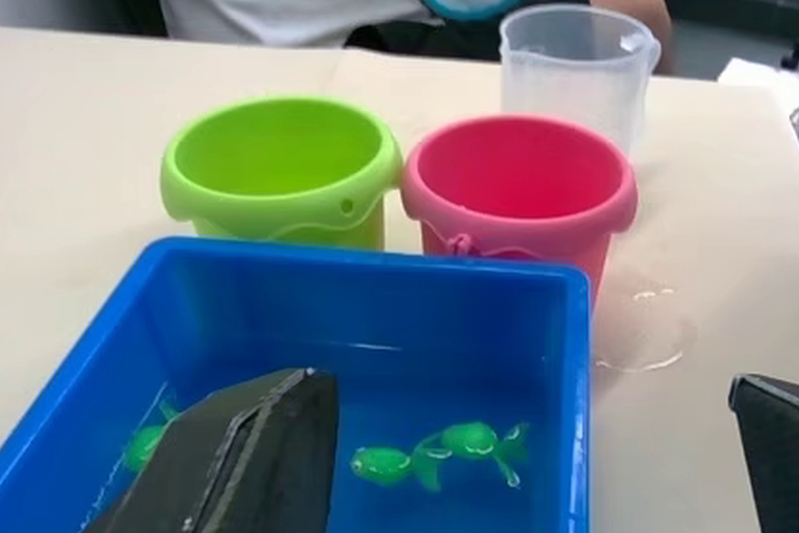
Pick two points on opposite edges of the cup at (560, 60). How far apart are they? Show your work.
Physical size ≈ 10.1 cm
Edges: (501, 40), (644, 90)
Size in the image = √((644 − 501)² + (90 − 40)²) = 151 px
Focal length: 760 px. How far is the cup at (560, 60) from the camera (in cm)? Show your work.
Distance from the camera = focal length × physical size ÷ size in the image = 760 × 10.1 ÷ 151 = 50.8 cm
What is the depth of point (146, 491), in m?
0.063
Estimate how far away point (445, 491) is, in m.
0.314
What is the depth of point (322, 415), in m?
0.091
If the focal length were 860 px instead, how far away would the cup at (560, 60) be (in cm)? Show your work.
Distance from the camera = focal length × physical size ÷ size in the image = 860 × 10.1 ÷ 151 = 57.5 cm
